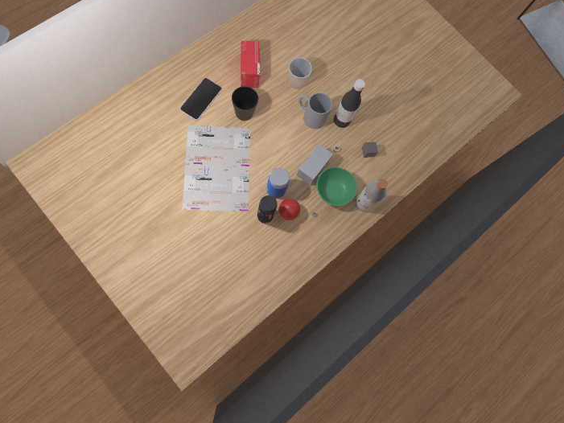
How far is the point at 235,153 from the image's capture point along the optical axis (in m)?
1.505

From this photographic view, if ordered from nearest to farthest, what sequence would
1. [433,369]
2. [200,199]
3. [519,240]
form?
[200,199] < [433,369] < [519,240]

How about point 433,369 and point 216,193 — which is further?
point 433,369

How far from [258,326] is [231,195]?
73.8 centimetres

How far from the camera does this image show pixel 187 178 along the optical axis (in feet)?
4.797

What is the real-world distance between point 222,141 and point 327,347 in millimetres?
784

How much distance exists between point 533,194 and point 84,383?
225.7 centimetres

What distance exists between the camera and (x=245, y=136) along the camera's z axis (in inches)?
60.10

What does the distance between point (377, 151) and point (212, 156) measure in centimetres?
55.3

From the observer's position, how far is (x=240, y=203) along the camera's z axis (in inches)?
57.42

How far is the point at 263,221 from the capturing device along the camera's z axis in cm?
142.5

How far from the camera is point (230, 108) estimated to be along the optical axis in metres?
1.549

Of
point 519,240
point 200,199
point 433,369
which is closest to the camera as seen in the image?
point 200,199

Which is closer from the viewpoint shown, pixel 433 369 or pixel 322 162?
pixel 322 162

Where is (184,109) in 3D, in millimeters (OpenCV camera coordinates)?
(-329, -343, 1520)

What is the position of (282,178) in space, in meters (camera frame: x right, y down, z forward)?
(-0.001, -0.102, 1.371)

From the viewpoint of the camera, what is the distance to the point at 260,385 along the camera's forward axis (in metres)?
1.368

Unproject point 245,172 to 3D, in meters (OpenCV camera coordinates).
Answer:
(-0.120, -0.129, 1.490)

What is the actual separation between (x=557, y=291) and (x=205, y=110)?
6.014 ft

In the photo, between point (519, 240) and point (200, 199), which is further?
point (519, 240)

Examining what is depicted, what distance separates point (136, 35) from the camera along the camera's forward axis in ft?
4.510

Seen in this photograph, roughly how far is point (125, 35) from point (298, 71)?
58.1 cm

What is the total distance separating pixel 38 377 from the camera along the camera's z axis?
70.68 inches
